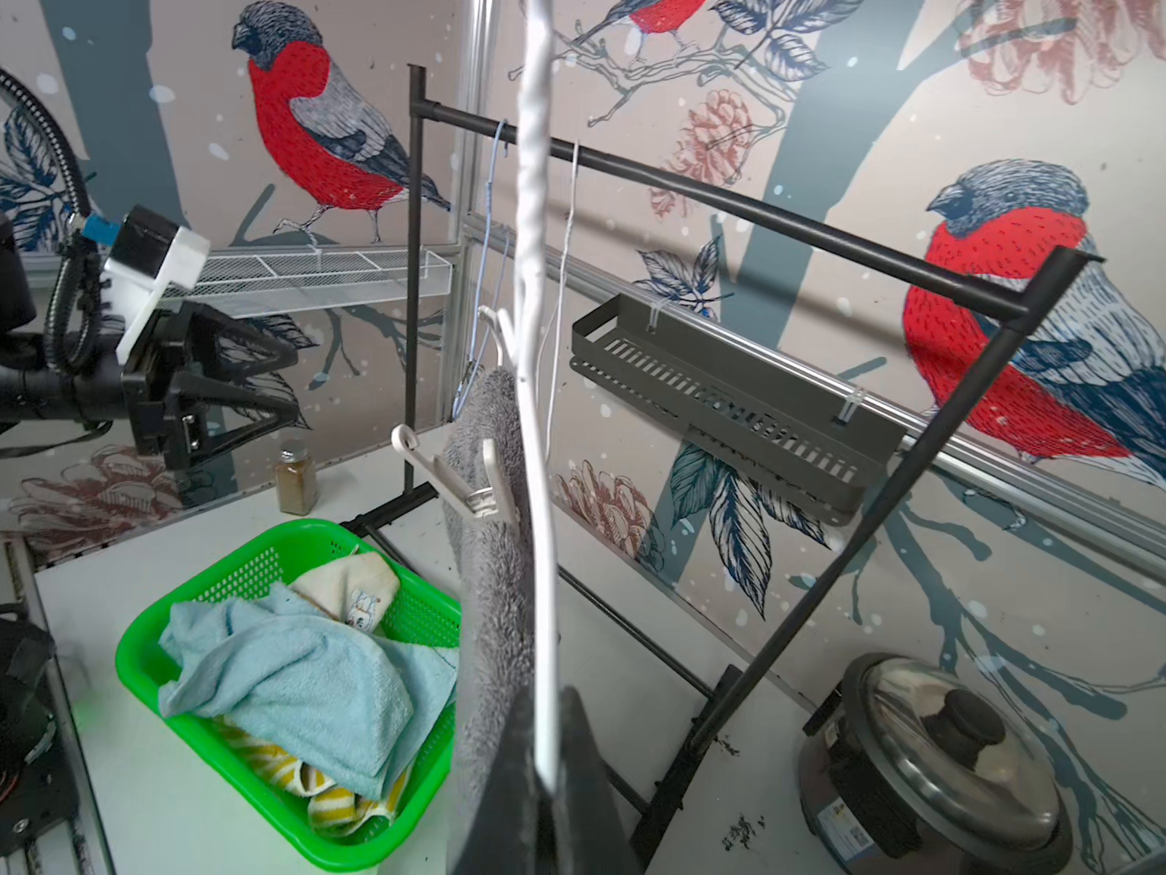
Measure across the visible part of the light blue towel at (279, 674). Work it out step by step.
Physical size ≈ 31.2 cm
Opposite edges: (165, 631), (429, 730)
Size in the image = √((429 − 165)² + (730 − 631)²) = 282 px
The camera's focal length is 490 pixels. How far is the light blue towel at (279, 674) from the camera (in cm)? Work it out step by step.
Depth = focal length × physical size ÷ size in the image = 490 × 31.2 ÷ 282 = 54.2 cm
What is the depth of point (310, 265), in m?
0.776
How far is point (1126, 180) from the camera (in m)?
0.431
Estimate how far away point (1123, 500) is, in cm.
47.9
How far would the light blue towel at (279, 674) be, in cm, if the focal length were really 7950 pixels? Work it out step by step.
Depth = focal length × physical size ÷ size in the image = 7950 × 31.2 ÷ 282 = 879.6 cm
